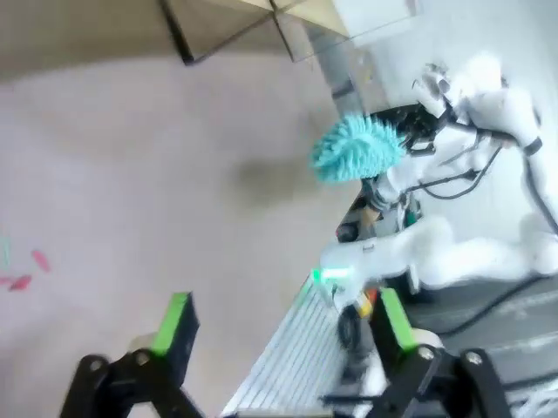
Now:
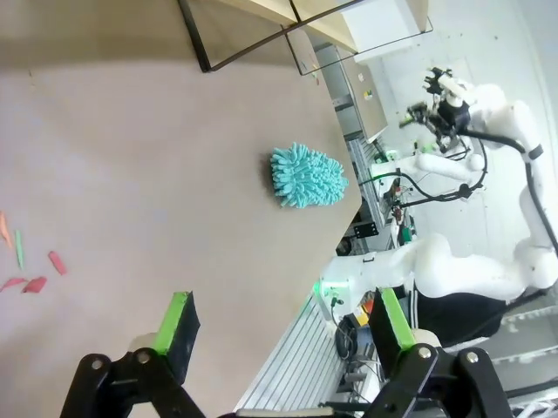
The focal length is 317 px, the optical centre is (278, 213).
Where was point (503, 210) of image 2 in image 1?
[509, 193]
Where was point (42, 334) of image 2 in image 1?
[28, 332]
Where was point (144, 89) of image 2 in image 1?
[123, 87]
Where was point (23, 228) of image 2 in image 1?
[7, 231]
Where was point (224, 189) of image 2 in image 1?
[210, 182]
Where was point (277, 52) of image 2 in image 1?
[266, 39]
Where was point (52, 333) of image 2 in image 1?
[38, 330]
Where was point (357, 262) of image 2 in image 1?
[357, 249]
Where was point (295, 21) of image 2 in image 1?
[270, 10]
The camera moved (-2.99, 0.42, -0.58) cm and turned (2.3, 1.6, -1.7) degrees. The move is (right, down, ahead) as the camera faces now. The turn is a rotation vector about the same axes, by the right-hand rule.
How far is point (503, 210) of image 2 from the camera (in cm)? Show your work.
Match in image 1: (509, 193)
Lens distortion: too large to triangulate
Estimated depth ~ 207.3 cm
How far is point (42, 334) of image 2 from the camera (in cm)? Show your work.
Match in image 1: (28, 332)
Lens distortion: too large to triangulate
Estimated depth ~ 18.6 cm
